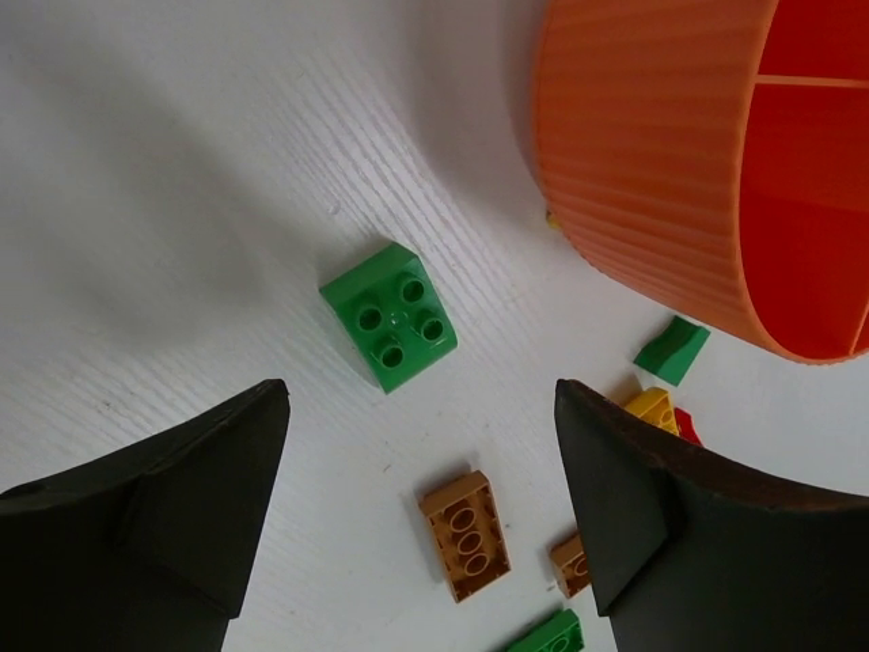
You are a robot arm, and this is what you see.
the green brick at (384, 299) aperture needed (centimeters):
3.0
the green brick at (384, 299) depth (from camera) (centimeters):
16.8
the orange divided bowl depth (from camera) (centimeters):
11.0
